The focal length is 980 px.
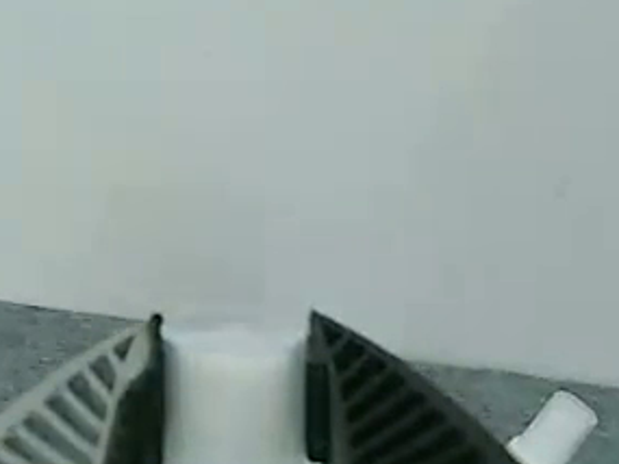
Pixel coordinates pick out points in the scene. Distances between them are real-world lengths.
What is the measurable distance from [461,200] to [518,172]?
35 millimetres

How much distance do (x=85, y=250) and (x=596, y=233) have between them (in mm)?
299

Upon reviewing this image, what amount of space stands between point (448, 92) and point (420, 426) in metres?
0.426

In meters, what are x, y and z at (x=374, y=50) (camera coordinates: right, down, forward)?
(0.033, -0.092, 0.495)

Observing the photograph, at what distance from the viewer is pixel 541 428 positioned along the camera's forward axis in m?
0.364

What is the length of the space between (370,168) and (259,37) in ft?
0.329

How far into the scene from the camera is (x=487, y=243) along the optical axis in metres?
0.579

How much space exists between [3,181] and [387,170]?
203mm

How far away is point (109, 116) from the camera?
1.604ft

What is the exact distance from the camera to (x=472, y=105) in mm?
524

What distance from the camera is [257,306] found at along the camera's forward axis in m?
0.575

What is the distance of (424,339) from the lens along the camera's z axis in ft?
2.009

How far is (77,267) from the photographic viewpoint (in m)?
0.536

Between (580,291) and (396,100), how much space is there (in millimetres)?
191

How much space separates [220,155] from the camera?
0.513 m

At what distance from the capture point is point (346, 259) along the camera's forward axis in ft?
1.861

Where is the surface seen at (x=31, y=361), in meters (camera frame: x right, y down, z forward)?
(-0.142, 0.066, 0.504)

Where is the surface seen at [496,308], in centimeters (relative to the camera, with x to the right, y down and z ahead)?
(11.5, 4.7, 60.9)
